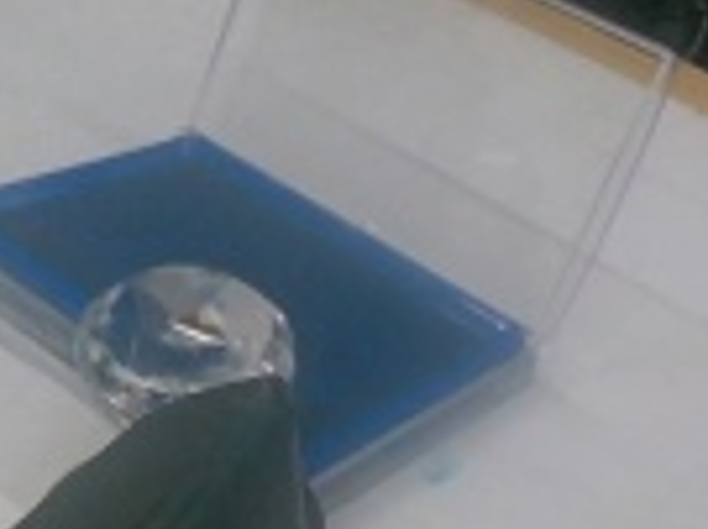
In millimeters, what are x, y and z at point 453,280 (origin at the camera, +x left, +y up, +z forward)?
(-29, -4, 339)

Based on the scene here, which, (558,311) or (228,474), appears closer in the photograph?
(228,474)

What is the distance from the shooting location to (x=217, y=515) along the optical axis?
8.0 centimetres

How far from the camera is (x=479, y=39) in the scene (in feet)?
1.074

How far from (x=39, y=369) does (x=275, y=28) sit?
0.126m

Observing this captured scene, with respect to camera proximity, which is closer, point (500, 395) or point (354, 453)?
point (354, 453)

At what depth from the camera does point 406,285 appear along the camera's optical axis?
32.2 centimetres

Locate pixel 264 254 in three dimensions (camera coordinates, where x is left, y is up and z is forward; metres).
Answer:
(0.022, 0.002, 0.329)

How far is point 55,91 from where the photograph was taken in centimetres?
42.6

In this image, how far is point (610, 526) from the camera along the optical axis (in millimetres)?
269

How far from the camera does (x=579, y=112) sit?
310 millimetres

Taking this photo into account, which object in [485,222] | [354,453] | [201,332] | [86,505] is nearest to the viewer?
[86,505]

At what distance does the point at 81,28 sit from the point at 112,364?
28.8 centimetres

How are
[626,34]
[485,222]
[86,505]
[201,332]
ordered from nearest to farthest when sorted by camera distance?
1. [86,505]
2. [201,332]
3. [626,34]
4. [485,222]

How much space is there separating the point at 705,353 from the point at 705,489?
65mm

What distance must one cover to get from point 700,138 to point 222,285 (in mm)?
315

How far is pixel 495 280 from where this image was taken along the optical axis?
33.1 cm

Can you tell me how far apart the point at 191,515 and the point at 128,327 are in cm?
13.8

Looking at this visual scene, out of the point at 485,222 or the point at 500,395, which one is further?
the point at 485,222

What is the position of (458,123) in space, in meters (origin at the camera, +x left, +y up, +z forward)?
(-0.030, 0.040, 0.332)

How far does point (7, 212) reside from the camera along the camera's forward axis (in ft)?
1.083

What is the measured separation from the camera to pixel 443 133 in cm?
33.5

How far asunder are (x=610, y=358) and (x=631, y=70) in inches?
3.33
